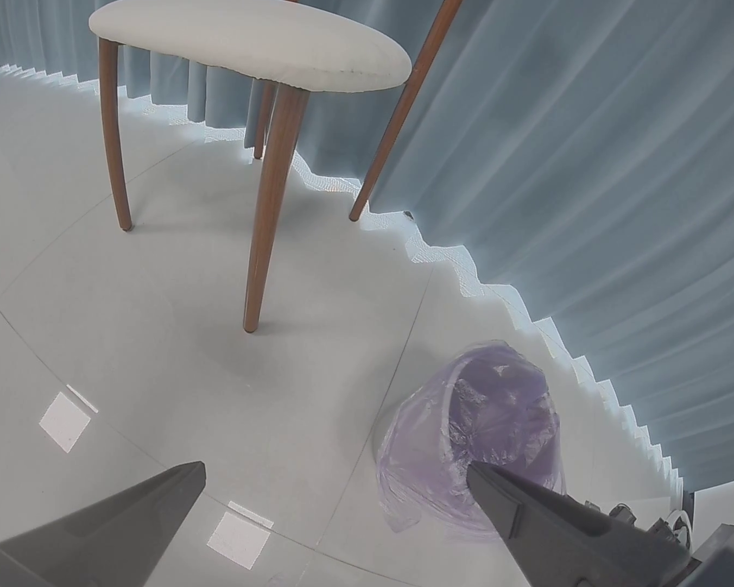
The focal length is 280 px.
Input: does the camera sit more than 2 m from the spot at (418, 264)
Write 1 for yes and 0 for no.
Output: 0
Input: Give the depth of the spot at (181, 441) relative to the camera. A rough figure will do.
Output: 0.34 m
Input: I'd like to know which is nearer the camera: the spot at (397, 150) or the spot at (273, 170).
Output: the spot at (273, 170)
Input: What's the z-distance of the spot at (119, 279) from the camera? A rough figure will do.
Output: 0.43 m
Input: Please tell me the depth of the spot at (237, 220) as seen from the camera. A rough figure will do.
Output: 0.61 m
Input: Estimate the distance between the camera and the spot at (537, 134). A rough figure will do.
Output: 0.50 m
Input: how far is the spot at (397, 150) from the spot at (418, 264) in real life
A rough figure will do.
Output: 0.30 m
